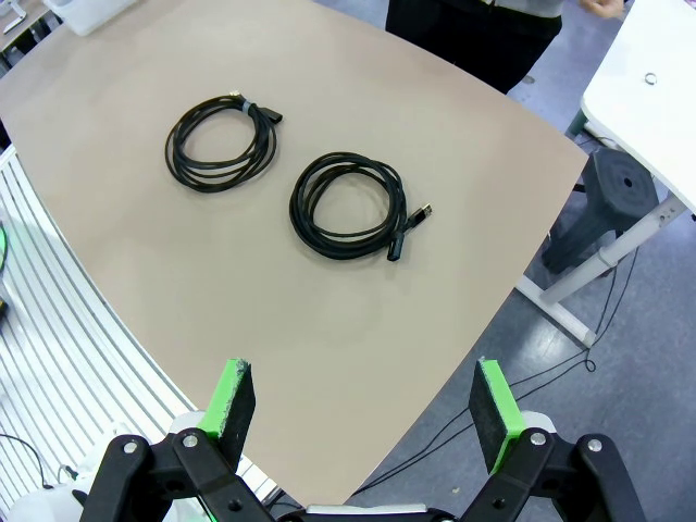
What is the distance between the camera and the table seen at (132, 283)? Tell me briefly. Depth: 0.431 meters.
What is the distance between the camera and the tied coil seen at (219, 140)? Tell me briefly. Depth: 0.500 meters.
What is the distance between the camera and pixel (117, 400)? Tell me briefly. Depth: 0.515 meters.
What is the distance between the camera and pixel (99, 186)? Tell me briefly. Depth: 0.483 meters.
